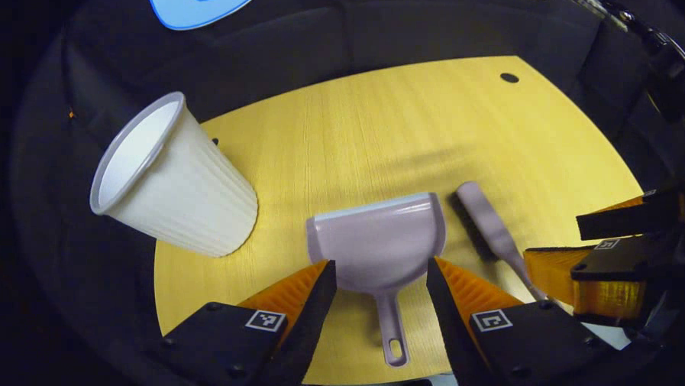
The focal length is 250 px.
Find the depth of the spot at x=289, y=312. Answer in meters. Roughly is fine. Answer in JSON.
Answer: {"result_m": 0.09}
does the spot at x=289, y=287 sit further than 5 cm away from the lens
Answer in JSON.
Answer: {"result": true}
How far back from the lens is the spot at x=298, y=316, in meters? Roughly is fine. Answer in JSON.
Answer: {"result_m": 0.09}
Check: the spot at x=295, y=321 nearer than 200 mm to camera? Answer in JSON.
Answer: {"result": true}
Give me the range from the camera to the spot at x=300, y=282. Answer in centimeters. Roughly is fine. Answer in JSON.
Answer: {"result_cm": 12}
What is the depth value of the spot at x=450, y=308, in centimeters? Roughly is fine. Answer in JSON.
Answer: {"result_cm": 9}
